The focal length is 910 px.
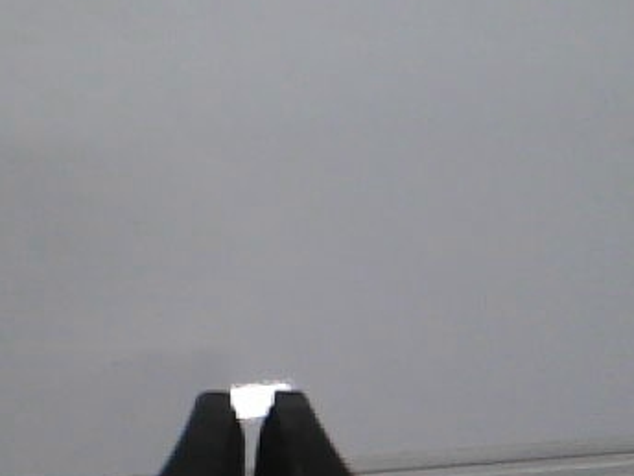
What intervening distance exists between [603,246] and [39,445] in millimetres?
105

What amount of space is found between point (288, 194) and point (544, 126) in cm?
5.0

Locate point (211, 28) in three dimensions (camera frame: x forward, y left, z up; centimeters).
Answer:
(15.6, 1.8, 3.6)

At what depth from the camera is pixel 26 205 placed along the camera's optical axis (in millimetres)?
145

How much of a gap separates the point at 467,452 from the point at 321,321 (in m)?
0.033

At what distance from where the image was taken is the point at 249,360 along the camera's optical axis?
0.153m

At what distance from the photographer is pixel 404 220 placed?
161 millimetres

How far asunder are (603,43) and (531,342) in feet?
0.193

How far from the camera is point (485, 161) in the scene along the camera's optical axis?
0.545ft

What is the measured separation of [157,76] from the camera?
152 mm

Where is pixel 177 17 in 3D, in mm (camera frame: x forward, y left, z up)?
(154, 24, 38)

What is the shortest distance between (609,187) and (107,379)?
9.7 centimetres

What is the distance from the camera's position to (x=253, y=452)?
128mm

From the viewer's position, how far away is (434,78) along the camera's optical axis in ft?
0.544

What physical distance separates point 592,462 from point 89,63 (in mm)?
110

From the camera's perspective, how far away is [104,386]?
0.488ft

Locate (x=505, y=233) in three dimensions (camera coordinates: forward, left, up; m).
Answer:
(0.165, -0.034, 0.001)

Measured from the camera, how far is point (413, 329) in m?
0.159
